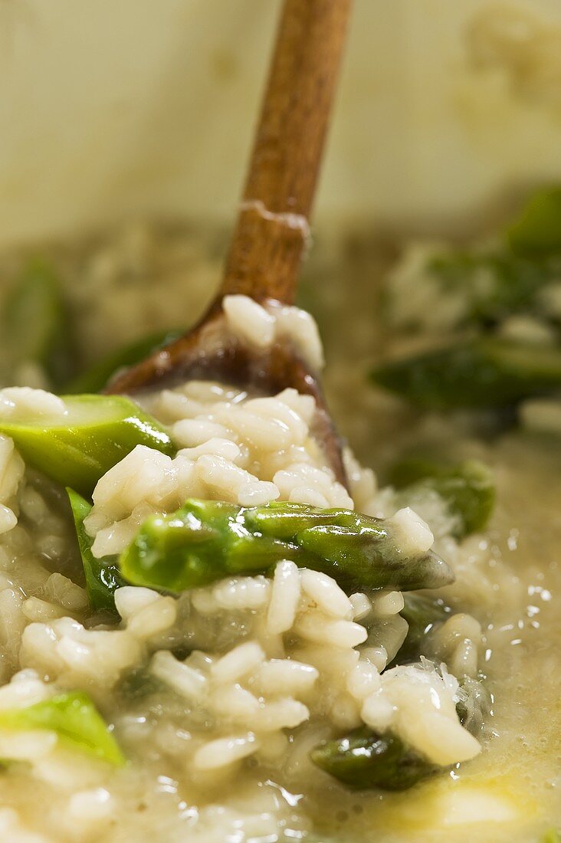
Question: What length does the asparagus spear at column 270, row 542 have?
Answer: 4 cm

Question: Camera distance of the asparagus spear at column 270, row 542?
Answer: 18 cm

